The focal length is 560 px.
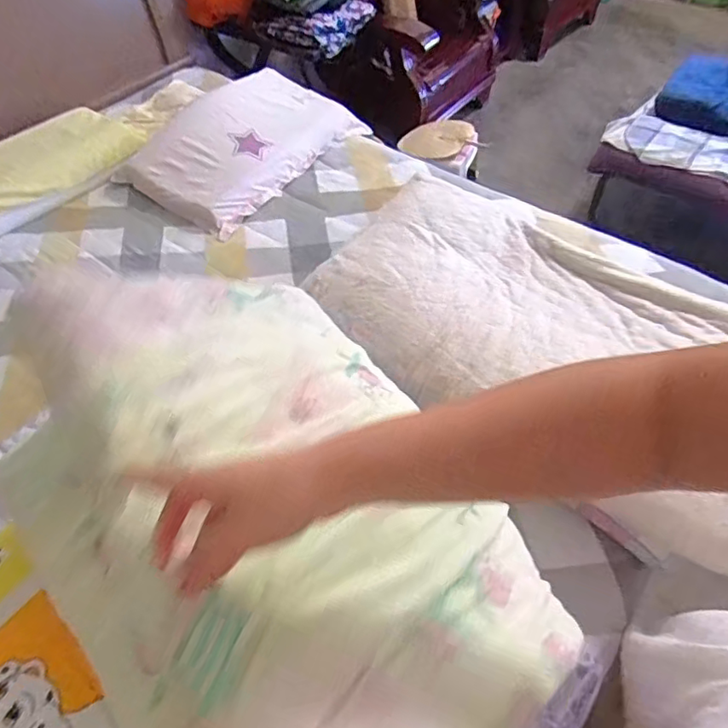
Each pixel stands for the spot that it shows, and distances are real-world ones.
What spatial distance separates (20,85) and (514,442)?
7.367 ft

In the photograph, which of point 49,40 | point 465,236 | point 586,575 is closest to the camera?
point 586,575

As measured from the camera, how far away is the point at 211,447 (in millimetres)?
451

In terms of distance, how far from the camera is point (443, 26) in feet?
8.059

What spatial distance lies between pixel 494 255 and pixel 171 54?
151.4 centimetres

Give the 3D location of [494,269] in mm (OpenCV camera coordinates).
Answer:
(263, -189, 1117)

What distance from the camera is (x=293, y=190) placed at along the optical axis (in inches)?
60.41

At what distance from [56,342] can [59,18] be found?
1.238 metres

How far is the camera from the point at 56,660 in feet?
1.799

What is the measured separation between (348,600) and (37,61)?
217.1cm

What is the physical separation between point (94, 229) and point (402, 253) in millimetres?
851

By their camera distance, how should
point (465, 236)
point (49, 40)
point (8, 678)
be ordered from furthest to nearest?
point (49, 40), point (465, 236), point (8, 678)

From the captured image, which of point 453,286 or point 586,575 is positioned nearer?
point 586,575

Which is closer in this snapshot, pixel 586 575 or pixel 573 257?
pixel 586 575

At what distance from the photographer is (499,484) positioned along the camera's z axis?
1.162ft

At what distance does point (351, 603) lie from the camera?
404 millimetres

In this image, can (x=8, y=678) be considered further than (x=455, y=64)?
No

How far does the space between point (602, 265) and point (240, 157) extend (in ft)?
3.247

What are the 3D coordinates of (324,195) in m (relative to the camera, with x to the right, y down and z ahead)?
(-0.109, -0.463, 1.531)

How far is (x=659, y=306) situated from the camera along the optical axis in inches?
40.38

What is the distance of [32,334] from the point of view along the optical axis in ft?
4.181

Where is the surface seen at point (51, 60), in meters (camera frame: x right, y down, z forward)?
(-1.053, -1.022, 1.877)

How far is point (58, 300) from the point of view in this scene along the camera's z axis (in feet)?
4.375
